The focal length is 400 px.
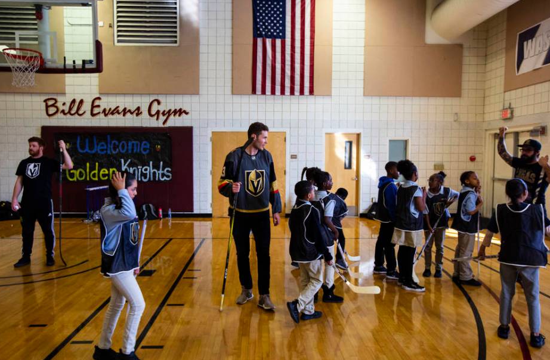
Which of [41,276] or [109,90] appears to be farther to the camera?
[109,90]

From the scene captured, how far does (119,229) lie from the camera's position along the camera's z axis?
280 centimetres

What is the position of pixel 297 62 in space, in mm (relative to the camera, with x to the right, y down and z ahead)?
(558, -2868, 9740)

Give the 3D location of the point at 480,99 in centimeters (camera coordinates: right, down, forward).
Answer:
(514, -202, 1002)

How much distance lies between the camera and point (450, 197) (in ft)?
16.1

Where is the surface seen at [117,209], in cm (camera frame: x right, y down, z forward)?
(-107, 20, 271)

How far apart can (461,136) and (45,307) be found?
9569 millimetres

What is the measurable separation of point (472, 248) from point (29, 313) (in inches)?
190

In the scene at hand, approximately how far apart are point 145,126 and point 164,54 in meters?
1.79

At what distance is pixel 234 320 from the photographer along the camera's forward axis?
3700 millimetres

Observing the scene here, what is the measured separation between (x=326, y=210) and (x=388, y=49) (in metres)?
7.16

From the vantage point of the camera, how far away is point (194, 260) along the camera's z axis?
591 cm

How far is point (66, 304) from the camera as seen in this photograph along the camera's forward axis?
4066 millimetres

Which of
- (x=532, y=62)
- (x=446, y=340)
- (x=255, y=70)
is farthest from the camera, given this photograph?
(x=255, y=70)

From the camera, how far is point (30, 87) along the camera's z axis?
31.2ft

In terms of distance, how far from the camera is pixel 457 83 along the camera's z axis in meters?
9.92

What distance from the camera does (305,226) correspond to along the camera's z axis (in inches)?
141

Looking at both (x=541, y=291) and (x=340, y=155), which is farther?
(x=340, y=155)

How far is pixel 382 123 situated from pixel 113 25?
22.8ft

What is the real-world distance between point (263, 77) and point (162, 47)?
99.5 inches

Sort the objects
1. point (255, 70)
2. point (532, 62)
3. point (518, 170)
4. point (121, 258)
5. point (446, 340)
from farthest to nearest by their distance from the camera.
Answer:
point (255, 70)
point (532, 62)
point (518, 170)
point (446, 340)
point (121, 258)

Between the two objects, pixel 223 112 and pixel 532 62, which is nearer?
pixel 532 62

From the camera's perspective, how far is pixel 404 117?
10.00 metres
